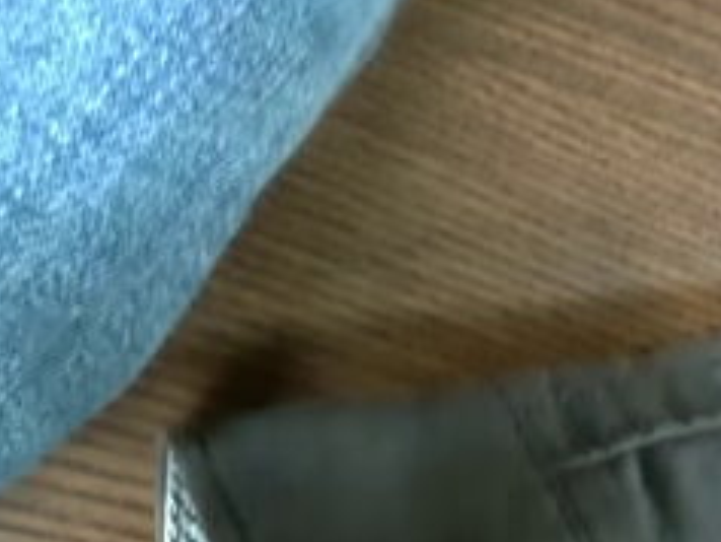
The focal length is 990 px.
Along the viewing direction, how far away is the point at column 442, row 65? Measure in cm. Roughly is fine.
13
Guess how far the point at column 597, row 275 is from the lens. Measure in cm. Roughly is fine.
14
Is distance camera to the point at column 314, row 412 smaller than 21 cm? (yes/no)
Yes
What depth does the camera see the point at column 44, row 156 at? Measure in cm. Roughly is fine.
7
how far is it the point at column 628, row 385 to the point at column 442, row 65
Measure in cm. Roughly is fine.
5
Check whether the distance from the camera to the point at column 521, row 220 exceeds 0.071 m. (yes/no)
Yes
